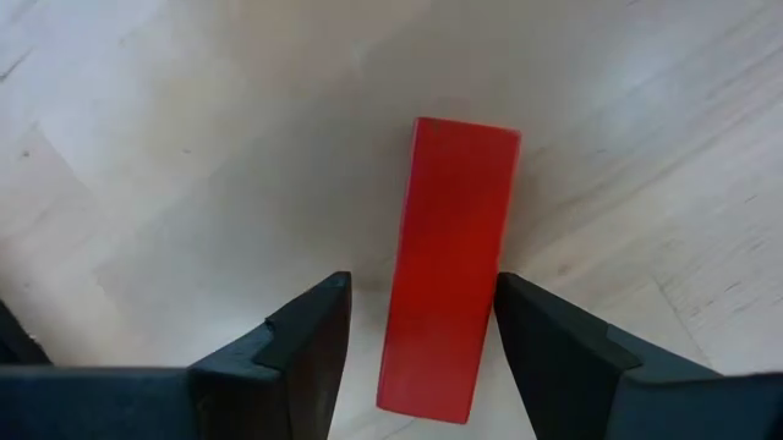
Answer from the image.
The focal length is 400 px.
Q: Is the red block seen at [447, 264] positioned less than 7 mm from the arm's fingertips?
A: no
